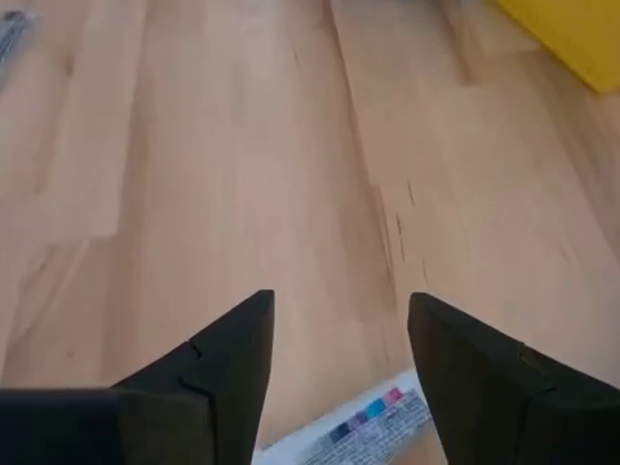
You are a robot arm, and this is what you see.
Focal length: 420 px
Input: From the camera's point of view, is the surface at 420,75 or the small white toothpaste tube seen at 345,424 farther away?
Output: The more distant is the surface at 420,75.
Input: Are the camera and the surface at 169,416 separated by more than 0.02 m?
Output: yes
